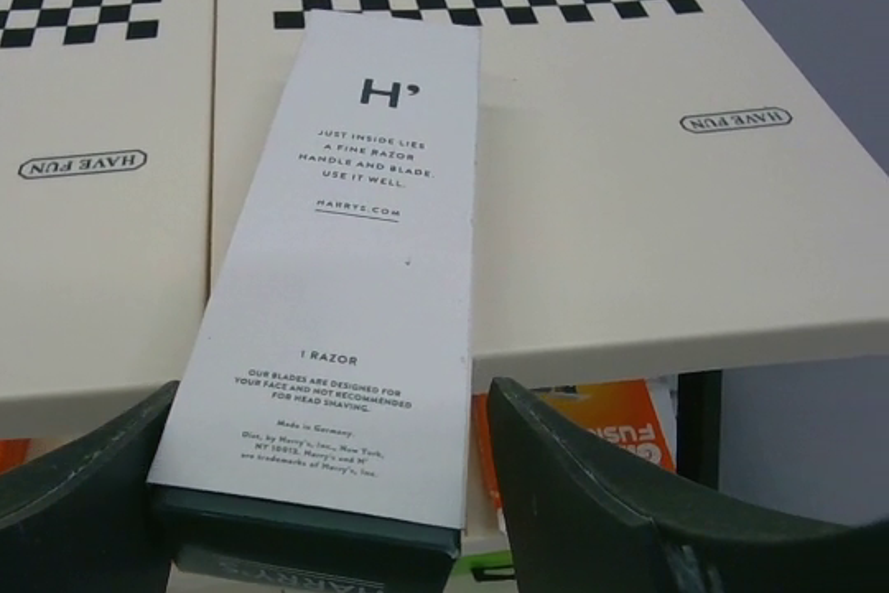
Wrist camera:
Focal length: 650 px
(1) how far is the top board at column 32, row 275 off the gripper centerline, left or right?
Solution: left by 8.9 cm
(2) What is the forward (approach-axis) distance from the jaw tips to the top board at column 32, row 275?
Solution: approx. 4.5 cm
